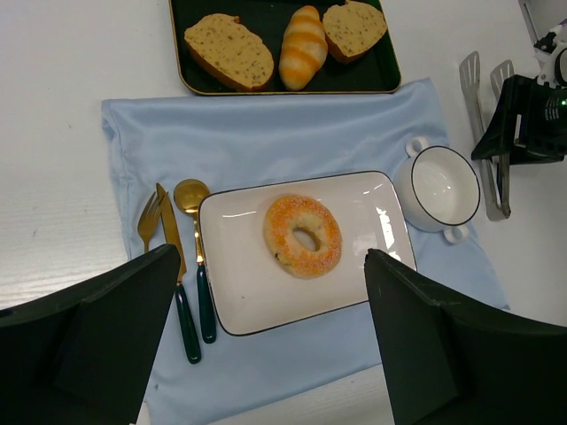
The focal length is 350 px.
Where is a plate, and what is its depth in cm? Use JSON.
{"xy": [257, 296], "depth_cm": 38.1}
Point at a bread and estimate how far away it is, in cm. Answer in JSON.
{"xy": [229, 52], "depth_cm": 42.6}
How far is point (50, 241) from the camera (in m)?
0.347
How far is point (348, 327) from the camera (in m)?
0.409
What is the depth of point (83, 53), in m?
0.400
